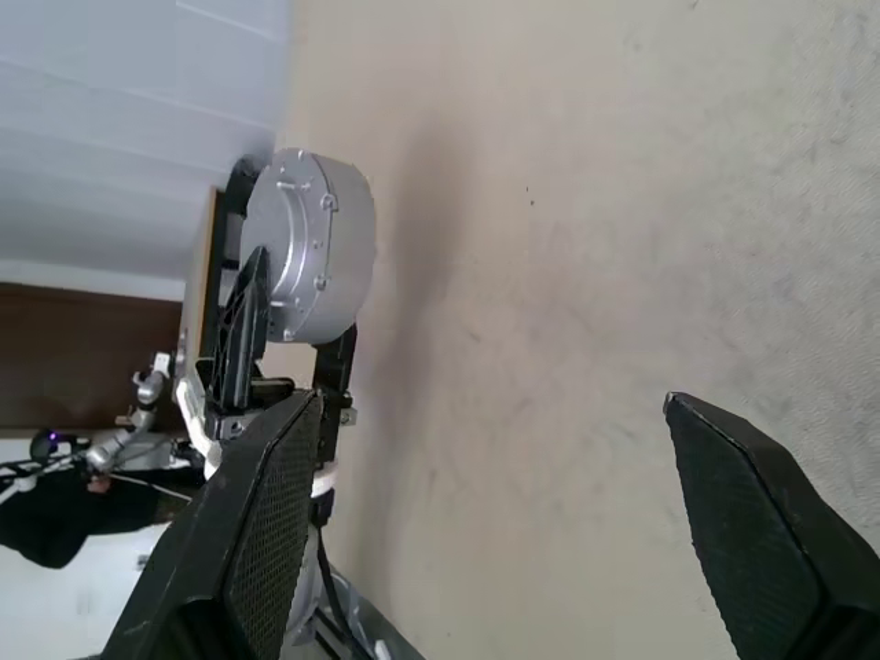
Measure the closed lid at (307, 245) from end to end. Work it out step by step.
Physical size ≈ 7.9 cm
Edge pixels: (292, 341), (322, 158)
Size in the image = √((322 - 292)² + (341 - 158)²) = 185 px
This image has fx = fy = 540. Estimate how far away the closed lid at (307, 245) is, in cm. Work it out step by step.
Distance = focal length · physical size / size in the image = 540 · 7.9 / 185 = 23.1 cm
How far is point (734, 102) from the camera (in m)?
0.15
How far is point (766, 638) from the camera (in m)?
0.07
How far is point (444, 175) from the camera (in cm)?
29.5
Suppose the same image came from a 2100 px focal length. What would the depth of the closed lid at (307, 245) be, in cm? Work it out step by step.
Distance = focal length · physical size / size in the image = 2100 · 7.9 / 185 = 89.7 cm
